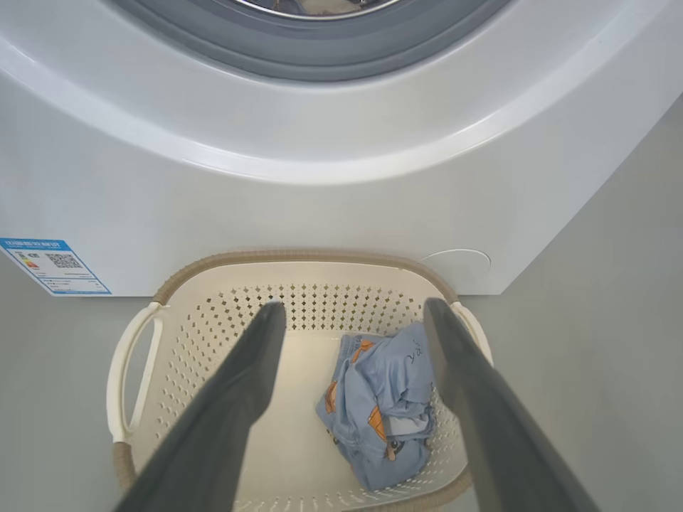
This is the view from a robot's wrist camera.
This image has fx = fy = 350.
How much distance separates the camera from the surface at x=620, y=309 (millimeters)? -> 490
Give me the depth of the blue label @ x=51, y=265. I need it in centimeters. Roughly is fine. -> 36
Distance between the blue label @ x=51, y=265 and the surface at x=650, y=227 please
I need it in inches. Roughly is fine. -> 36
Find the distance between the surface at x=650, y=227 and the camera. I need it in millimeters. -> 602
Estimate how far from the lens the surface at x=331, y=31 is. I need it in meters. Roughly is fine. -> 0.23
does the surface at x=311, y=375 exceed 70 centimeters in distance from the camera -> No
